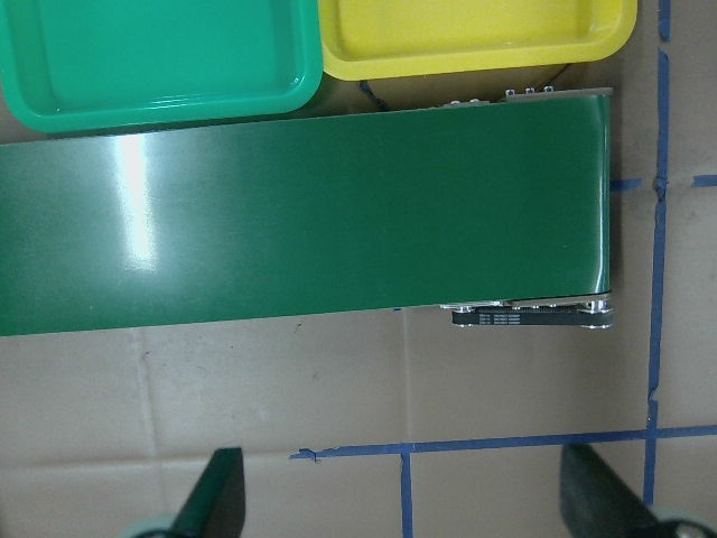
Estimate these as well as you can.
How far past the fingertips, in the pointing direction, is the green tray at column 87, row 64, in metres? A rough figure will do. 0.30
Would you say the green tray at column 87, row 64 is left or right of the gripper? left
